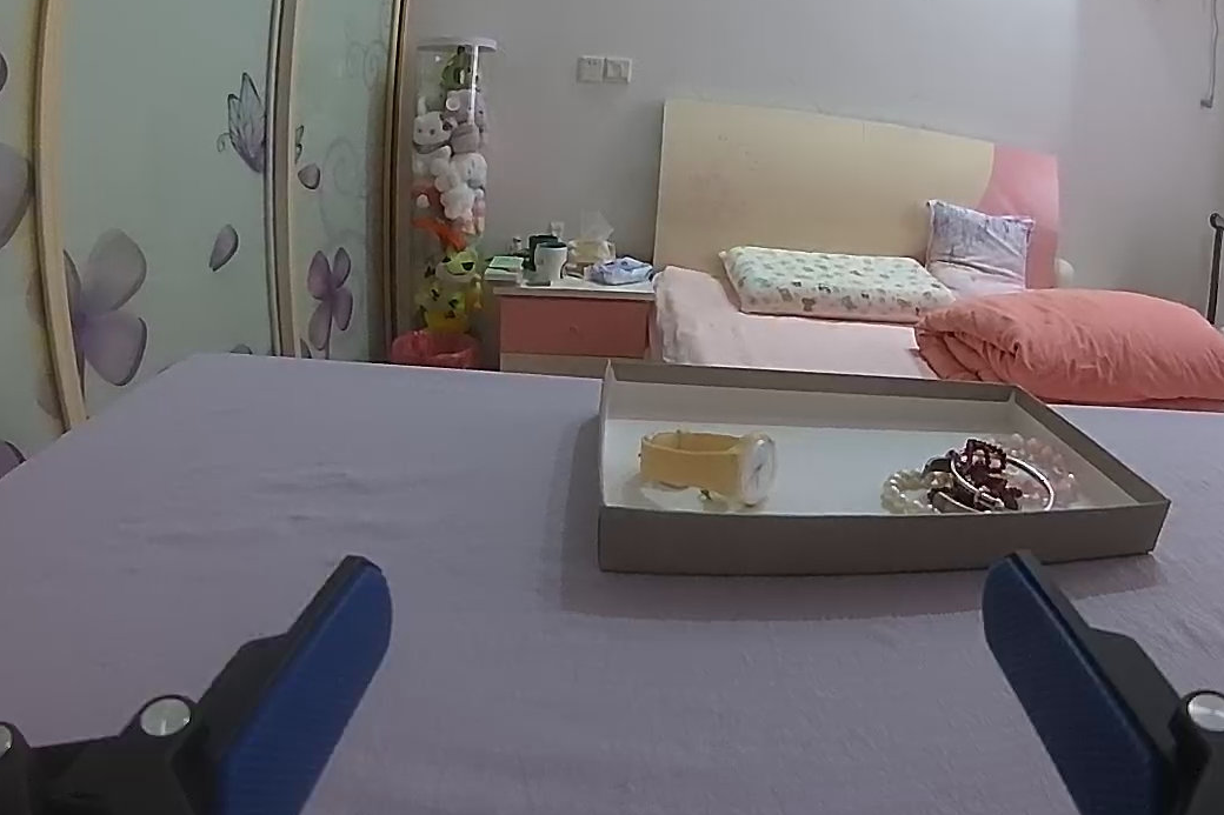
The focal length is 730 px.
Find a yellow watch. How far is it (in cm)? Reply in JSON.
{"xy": [734, 469], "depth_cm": 37.3}
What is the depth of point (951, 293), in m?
2.062
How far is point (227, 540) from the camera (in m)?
0.300
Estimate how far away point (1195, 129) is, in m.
2.462
